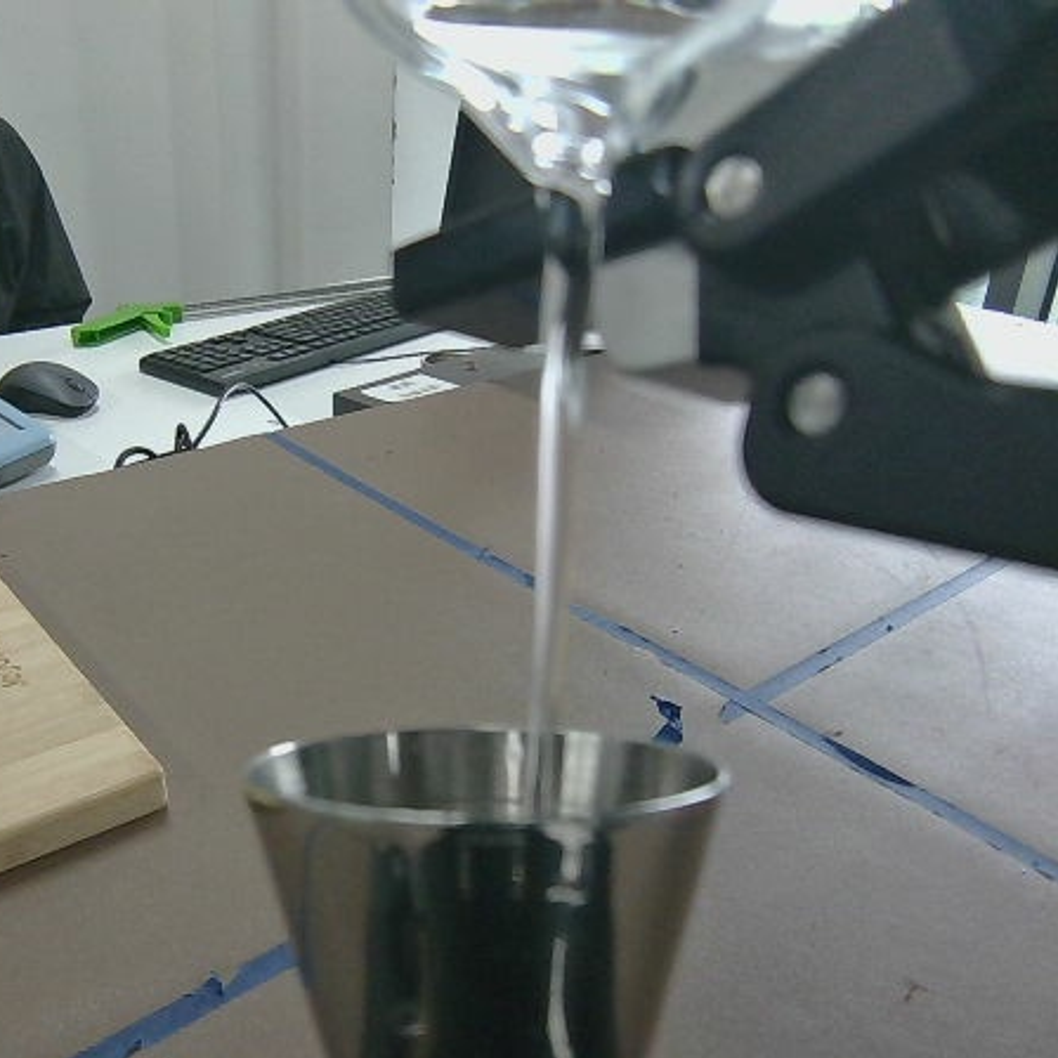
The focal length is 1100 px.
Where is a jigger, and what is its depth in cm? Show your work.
Pixel: (487, 922)
Edges: (291, 930), (678, 930)
Apparent size = 678 - 291 = 387 px
Actual size ~ 4.4 cm
Depth = focal length * actual size / apparent size = 1100 * 4.4 / 387 = 12.5 cm
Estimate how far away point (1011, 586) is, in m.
0.585
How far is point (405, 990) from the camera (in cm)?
11.9
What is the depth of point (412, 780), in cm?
15.5
